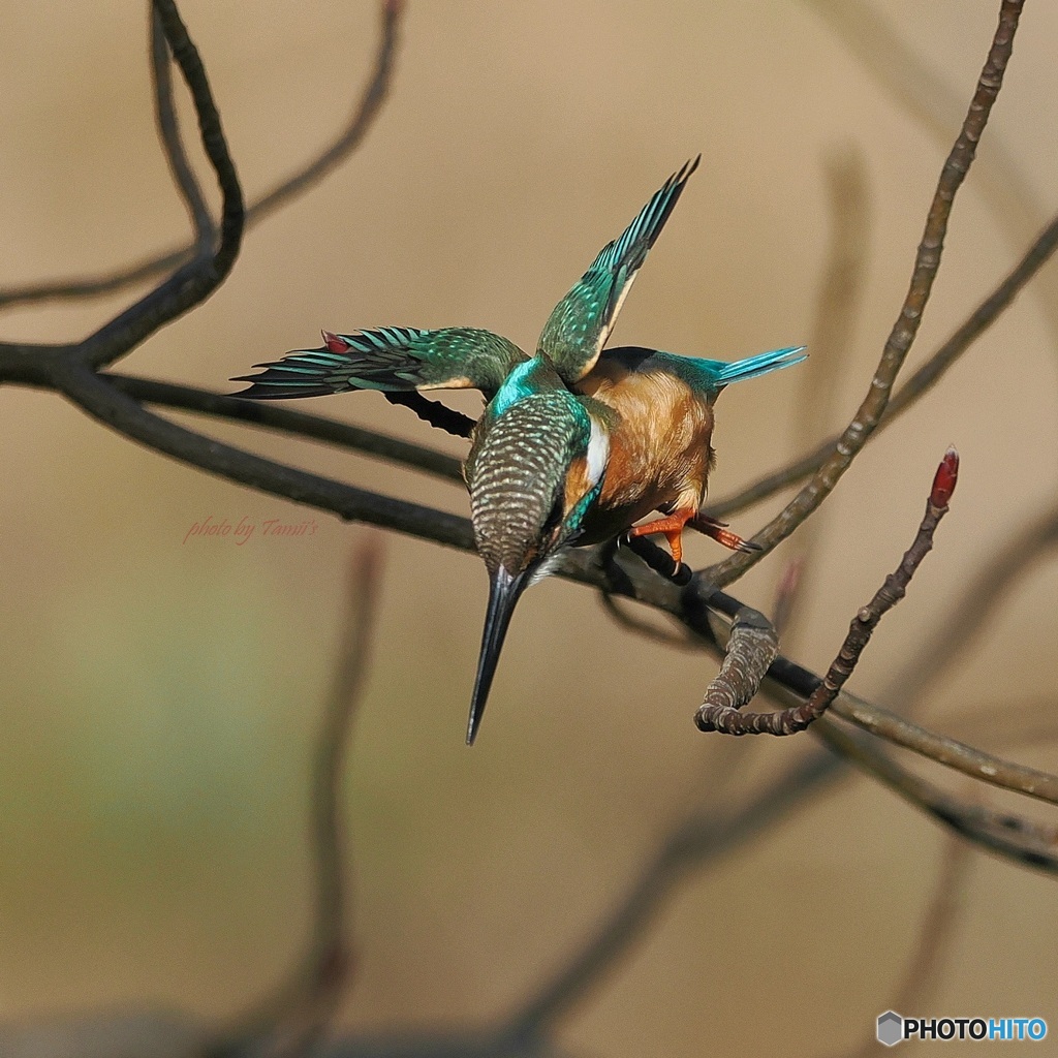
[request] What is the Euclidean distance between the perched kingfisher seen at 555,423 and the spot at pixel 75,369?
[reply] 11.6 cm
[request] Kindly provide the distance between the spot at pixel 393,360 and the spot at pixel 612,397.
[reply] 5.7 cm
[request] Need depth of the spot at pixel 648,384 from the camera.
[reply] 43.8 cm
